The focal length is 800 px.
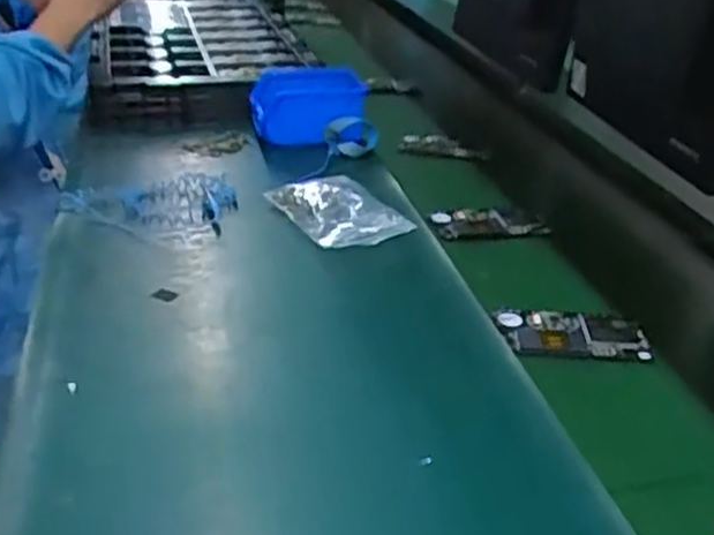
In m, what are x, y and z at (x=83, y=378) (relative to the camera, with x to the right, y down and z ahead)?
(-0.191, 0.078, 0.574)

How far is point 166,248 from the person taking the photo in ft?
2.497

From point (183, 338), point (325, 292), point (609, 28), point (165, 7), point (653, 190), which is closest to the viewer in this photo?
point (183, 338)

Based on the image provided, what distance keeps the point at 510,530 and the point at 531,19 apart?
2.867ft

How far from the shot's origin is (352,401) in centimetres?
57.7

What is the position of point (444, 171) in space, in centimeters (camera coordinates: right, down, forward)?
(11.0, -12.0, 100.0)

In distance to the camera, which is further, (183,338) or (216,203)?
(216,203)

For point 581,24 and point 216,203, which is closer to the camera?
point 216,203

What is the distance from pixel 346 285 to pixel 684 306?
1.231ft

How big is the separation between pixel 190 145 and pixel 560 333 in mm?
504

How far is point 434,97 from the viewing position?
134.4cm

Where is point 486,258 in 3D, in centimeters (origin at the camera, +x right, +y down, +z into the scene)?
(12.7, -0.8, 78.1)

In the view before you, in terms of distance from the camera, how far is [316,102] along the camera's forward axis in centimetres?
97.8

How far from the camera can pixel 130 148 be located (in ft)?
3.284

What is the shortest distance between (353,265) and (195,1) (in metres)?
1.061

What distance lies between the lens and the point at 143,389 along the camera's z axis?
57.8 centimetres

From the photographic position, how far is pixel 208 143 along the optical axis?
3.154 feet

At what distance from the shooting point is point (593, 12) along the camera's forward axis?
43.57 inches

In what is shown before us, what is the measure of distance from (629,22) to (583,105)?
0.148 meters

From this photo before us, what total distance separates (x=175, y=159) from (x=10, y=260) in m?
0.271

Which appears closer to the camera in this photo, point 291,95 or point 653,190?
point 653,190

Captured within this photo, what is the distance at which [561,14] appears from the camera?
1.143 metres

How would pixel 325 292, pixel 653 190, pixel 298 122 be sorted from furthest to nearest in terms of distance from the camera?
pixel 298 122
pixel 653 190
pixel 325 292
